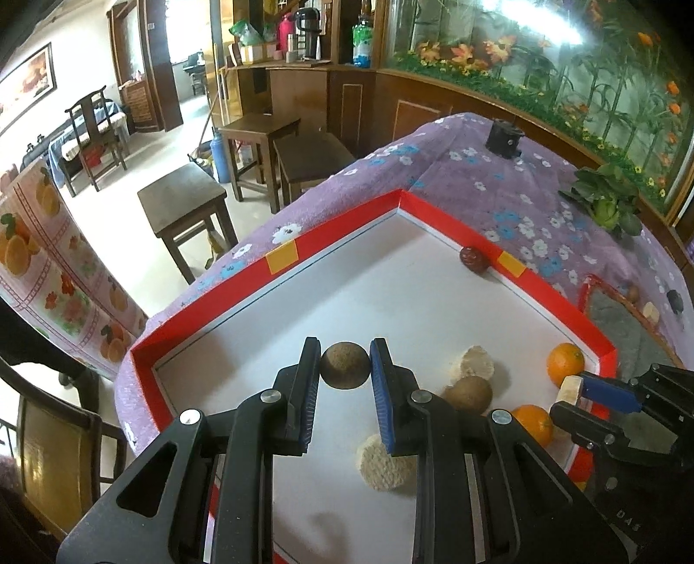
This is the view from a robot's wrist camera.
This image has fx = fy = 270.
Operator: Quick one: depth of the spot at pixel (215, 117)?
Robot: 162.0 centimeters
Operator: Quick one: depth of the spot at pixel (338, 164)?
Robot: 91.4 centimeters
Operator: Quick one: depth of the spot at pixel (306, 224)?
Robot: 23.4 centimeters
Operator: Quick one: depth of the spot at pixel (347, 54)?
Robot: 107.2 centimeters
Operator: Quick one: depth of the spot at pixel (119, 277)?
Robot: 108.4 centimeters
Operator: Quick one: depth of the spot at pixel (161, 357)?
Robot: 14.2 centimeters
